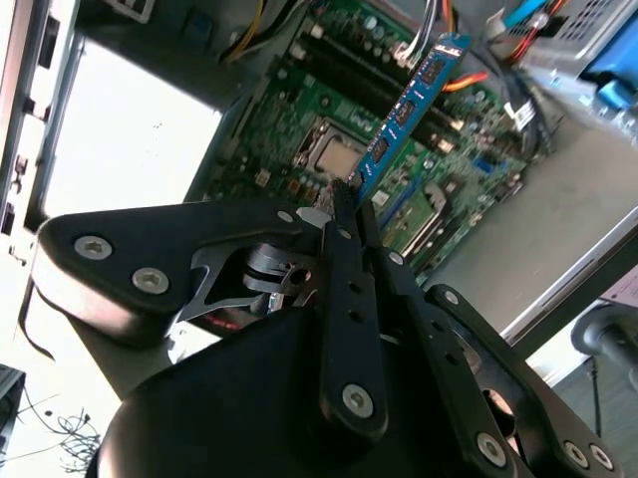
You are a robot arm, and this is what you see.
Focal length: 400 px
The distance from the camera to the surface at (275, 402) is 6.7 cm.
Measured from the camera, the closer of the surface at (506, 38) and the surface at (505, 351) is the surface at (505, 351).
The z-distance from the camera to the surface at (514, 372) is 9.9 cm.
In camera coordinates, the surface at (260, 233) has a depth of 11.0 cm.
